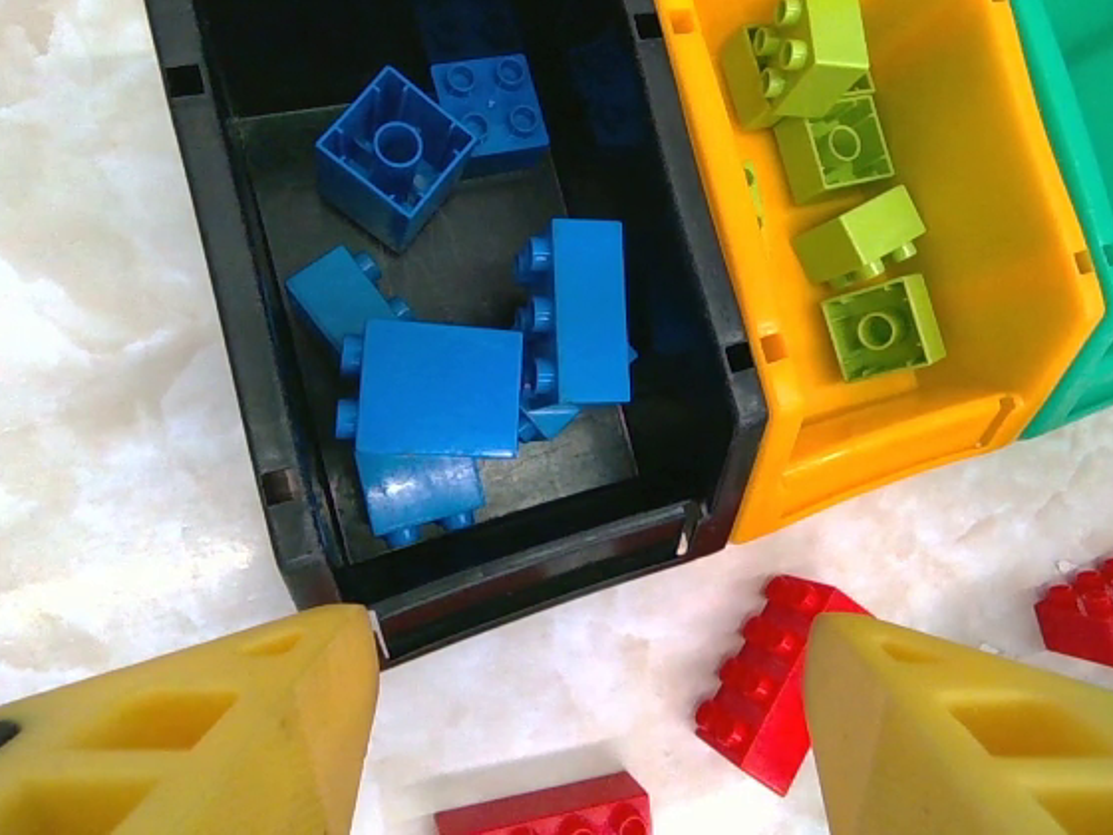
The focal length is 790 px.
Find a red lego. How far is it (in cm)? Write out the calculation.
Location: (750, 720)
Endpoints: (735, 765), (825, 585)
Apparent size = sqrt((825 - 735)**2 + (765 - 585)**2) = 201 px
Real size ~ 6.6 cm
Depth = focal length * real size / apparent size = 790 * 6.6 / 201 = 25.9 cm
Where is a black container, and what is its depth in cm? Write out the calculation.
Location: (277, 20)
Endpoints: (220, 309), (701, 193)
Apparent size = sqrt((701 - 220)**2 + (309 - 193)**2) = 495 px
Real size ~ 11.7 cm
Depth = focal length * real size / apparent size = 790 * 11.7 / 495 = 18.7 cm
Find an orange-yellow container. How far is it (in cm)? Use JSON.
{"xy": [1006, 267], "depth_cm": 25.5}
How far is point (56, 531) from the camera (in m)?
0.217
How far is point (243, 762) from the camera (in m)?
0.061
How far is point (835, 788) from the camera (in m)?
0.084
